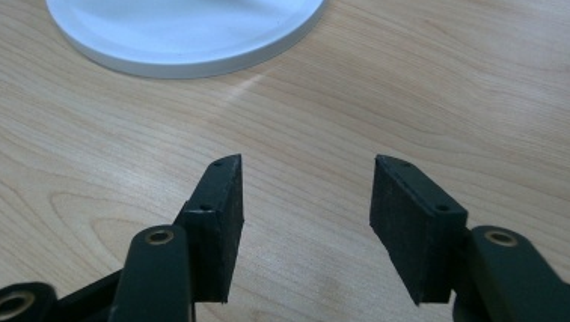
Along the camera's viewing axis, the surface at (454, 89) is 0.205 m out.
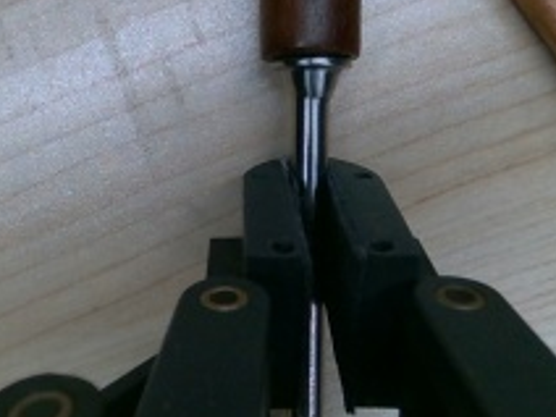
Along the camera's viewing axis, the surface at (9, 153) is 0.107 m out.
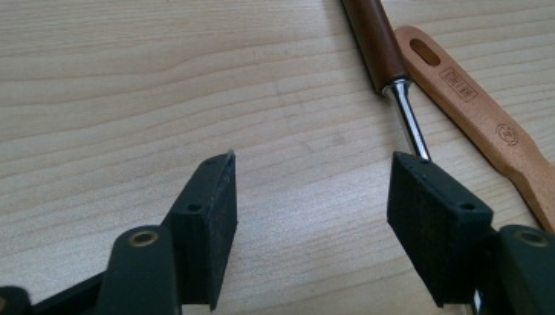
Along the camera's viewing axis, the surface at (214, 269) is 0.075 m out.
